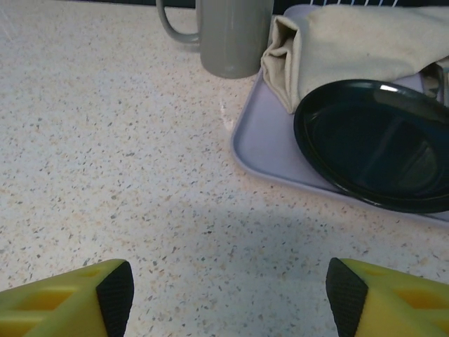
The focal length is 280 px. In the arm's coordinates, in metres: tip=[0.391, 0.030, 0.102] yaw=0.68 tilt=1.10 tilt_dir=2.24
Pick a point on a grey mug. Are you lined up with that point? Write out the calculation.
Grey mug: at (228, 32)
Spot straight below the gripper: (226, 319)
Offset right in the image: about 0.002 m
Offset up in the image: about 0.240 m
Image right, in the arm's axes = (cos(yaw), sin(yaw)) = (cos(0.68), sin(0.68)) = (0.778, 0.629)
Image up, in the arm's axes = (-sin(yaw), cos(yaw)) = (-0.629, 0.778)
Move = offset right * image right + offset up * image up = 0.002 * (0.778, 0.629) + 0.240 * (-0.629, 0.778) = (-0.149, 0.188) m
Target = tip + move = (0.391, 0.030) + (-0.149, 0.188) = (0.242, 0.218) m
Length of the move = sqrt((-0.149)^2 + 0.188^2) = 0.240 m
Lined up (within 0.02 m)? 0.240 >= 0.02, so no
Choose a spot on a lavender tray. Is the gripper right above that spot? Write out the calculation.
Lavender tray: at (262, 140)
Spot straight below the gripper: (226, 319)
Offset right in the image: about 0.032 m
Offset up in the image: about 0.144 m
Image right, in the arm's axes = (cos(yaw), sin(yaw)) = (cos(0.68), sin(0.68)) = (0.778, 0.629)
Image up, in the arm's axes = (-sin(yaw), cos(yaw)) = (-0.629, 0.778)
Move = offset right * image right + offset up * image up = 0.032 * (0.778, 0.629) + 0.144 * (-0.629, 0.778) = (-0.066, 0.132) m
Target = tip + move = (0.391, 0.030) + (-0.066, 0.132) = (0.325, 0.162) m
Length of the move = sqrt((-0.066)^2 + 0.132^2) = 0.148 m
Lined up (within 0.02 m)? 0.148 >= 0.02, so no
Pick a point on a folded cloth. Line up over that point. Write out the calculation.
Folded cloth: at (351, 42)
Spot straight below the gripper: (226, 319)
Offset right in the image: about 0.140 m
Offset up in the image: about 0.270 m
Image right, in the arm's axes = (cos(yaw), sin(yaw)) = (cos(0.68), sin(0.68)) = (0.778, 0.629)
Image up, in the arm's axes = (-sin(yaw), cos(yaw)) = (-0.629, 0.778)
Move = offset right * image right + offset up * image up = 0.140 * (0.778, 0.629) + 0.270 * (-0.629, 0.778) = (-0.061, 0.298) m
Target = tip + move = (0.391, 0.030) + (-0.061, 0.298) = (0.330, 0.328) m
Length of the move = sqrt((-0.061)^2 + 0.298^2) = 0.304 m
Lined up already (within 0.02 m)? 0.304 >= 0.02, so no
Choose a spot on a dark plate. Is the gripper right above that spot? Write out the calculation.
Dark plate: at (378, 144)
Spot straight below the gripper: (226, 319)
Offset right in the image: about 0.129 m
Offset up in the image: about 0.130 m
Image right, in the arm's axes = (cos(yaw), sin(yaw)) = (cos(0.68), sin(0.68)) = (0.778, 0.629)
Image up, in the arm's axes = (-sin(yaw), cos(yaw)) = (-0.629, 0.778)
Move = offset right * image right + offset up * image up = 0.129 * (0.778, 0.629) + 0.130 * (-0.629, 0.778) = (0.019, 0.182) m
Target = tip + move = (0.391, 0.030) + (0.019, 0.182) = (0.410, 0.212) m
Length of the move = sqrt(0.019^2 + 0.182^2) = 0.183 m
Lined up (within 0.02 m)? 0.183 >= 0.02, so no
